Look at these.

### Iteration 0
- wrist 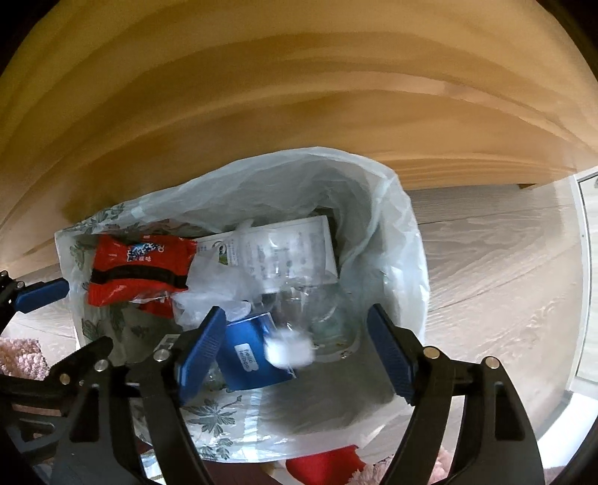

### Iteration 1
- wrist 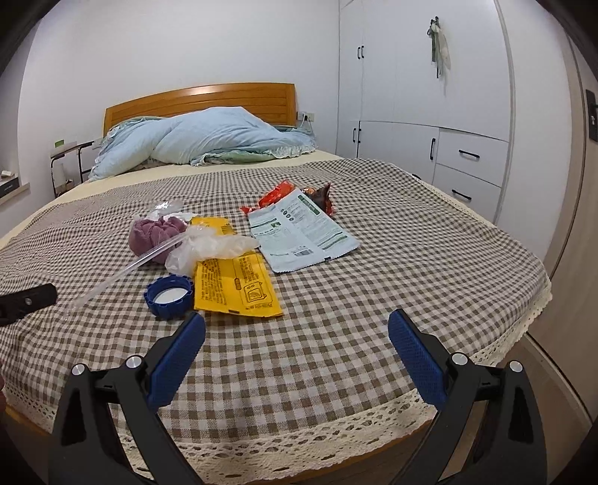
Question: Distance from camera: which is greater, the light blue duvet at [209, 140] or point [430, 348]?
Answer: The light blue duvet at [209, 140]

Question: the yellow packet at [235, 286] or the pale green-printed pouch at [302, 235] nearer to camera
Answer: The yellow packet

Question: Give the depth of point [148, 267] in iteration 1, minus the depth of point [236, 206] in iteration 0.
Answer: 8.7 cm

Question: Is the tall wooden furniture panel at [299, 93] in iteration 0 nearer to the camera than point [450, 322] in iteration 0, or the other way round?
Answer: The tall wooden furniture panel at [299, 93] in iteration 0

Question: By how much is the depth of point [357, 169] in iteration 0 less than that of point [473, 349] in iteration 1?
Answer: 2.9 cm

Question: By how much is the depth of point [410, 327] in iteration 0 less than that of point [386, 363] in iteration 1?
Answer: 2.8 cm

